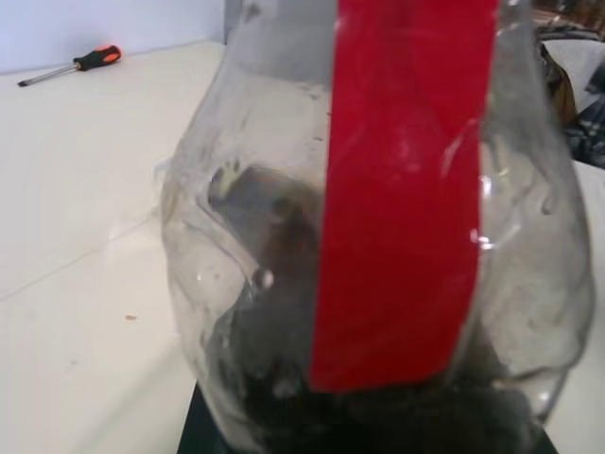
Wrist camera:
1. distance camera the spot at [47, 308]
239 mm
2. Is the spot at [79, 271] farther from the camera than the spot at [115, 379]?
Yep
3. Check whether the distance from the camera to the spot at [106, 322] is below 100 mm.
Nope
